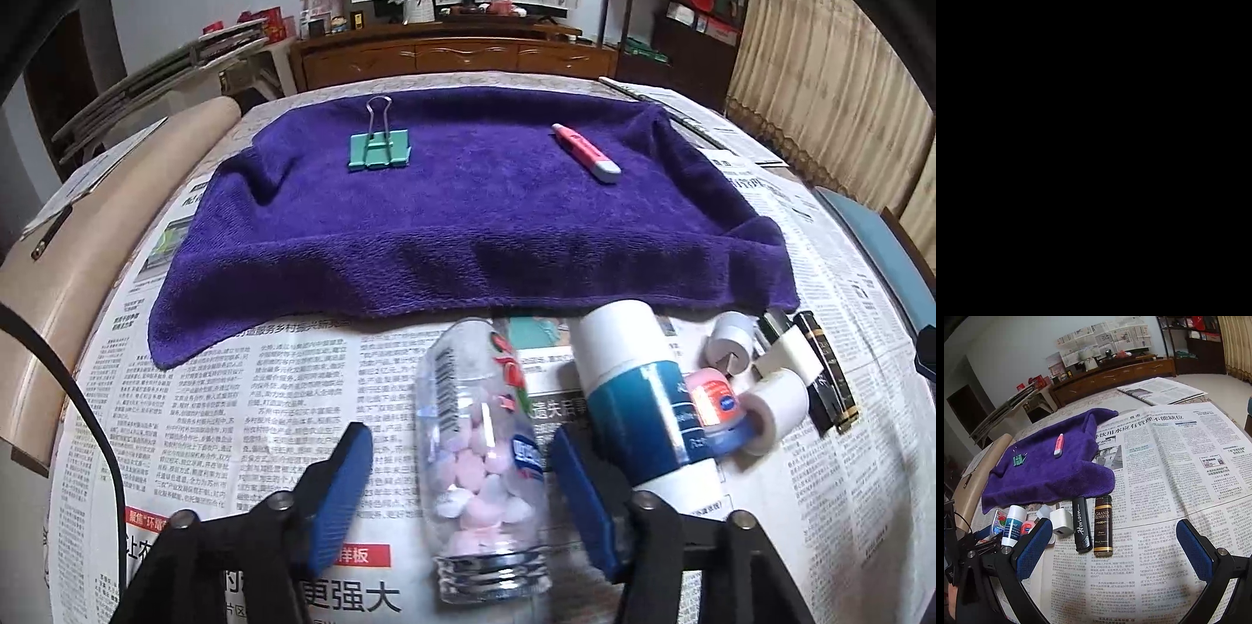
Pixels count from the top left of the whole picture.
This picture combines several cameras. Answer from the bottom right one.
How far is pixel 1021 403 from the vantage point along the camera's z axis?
1348 mm

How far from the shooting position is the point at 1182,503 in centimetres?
14.8

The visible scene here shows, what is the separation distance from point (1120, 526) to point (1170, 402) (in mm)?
314

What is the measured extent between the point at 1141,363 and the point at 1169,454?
1973 mm

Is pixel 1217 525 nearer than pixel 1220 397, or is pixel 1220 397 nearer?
pixel 1217 525

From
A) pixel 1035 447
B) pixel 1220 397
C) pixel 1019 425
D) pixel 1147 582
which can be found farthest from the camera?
pixel 1019 425

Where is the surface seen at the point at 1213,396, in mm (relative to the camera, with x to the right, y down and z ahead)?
(1132, -775, 991)

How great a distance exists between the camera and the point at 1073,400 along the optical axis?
1.98 metres

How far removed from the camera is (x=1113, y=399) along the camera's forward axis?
43.9 cm

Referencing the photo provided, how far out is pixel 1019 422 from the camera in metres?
1.44

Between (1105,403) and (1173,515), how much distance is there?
397 mm

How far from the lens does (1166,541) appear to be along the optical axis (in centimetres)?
13.1

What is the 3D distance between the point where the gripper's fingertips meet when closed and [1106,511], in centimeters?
5.0

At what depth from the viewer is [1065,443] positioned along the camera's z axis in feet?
1.11

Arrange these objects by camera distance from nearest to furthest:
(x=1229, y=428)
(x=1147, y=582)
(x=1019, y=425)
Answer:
1. (x=1147, y=582)
2. (x=1229, y=428)
3. (x=1019, y=425)

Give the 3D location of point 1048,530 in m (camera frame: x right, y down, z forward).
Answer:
(-0.039, 0.047, 0.103)

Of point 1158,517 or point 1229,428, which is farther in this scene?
point 1229,428

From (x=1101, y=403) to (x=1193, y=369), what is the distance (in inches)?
85.19

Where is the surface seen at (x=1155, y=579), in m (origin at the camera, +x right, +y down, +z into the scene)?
(0.055, 0.111, 0.109)

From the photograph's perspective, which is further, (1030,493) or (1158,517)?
(1030,493)

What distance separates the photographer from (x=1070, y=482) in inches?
8.03

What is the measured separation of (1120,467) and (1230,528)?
181mm

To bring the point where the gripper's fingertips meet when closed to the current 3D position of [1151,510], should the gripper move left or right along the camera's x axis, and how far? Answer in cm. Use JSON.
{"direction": "right", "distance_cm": 4.8}

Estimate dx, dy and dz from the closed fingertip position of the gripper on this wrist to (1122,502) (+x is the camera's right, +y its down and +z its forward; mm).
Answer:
(16, 0, 60)

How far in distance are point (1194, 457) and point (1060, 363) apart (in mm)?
2503

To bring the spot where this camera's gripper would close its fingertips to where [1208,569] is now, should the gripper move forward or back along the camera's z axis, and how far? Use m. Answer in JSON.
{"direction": "back", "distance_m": 0.080}

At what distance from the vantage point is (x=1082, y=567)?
146mm
